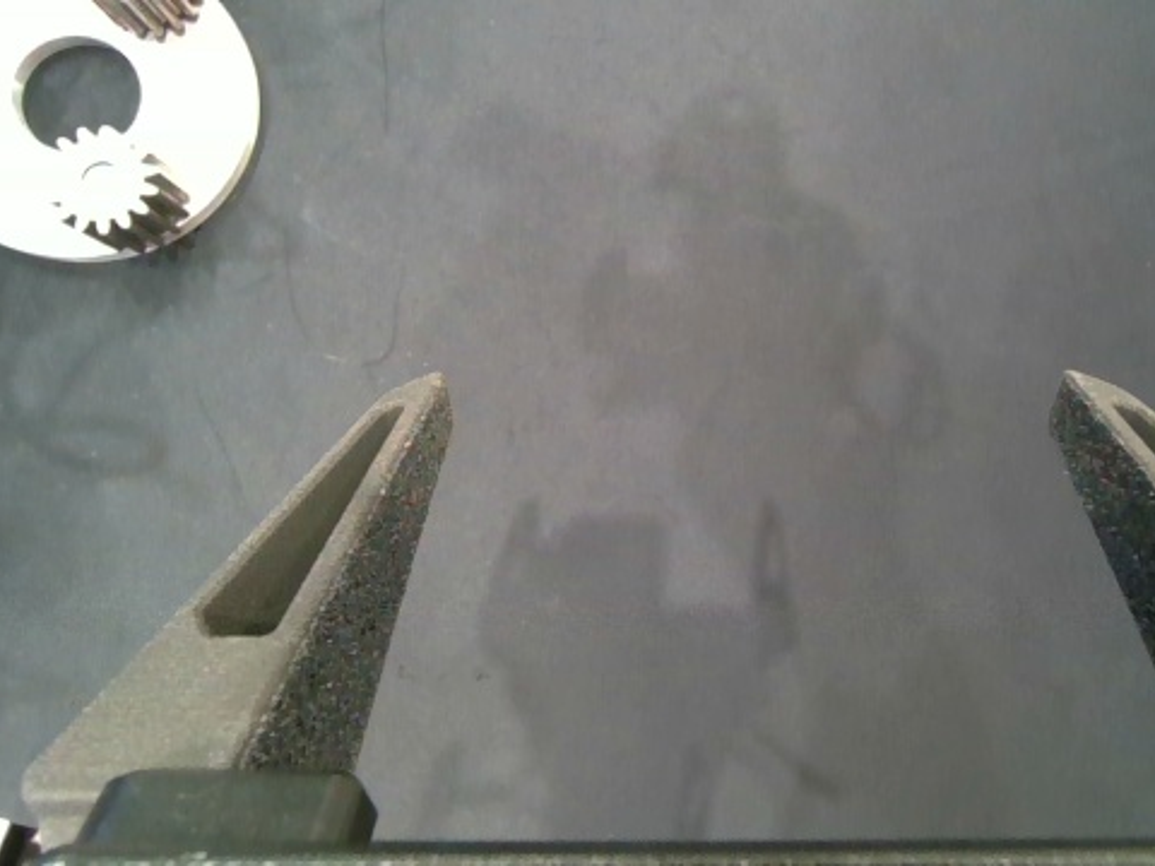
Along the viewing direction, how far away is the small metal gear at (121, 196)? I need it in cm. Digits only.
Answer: 29.4
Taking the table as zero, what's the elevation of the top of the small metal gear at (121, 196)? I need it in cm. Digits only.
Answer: 3.6
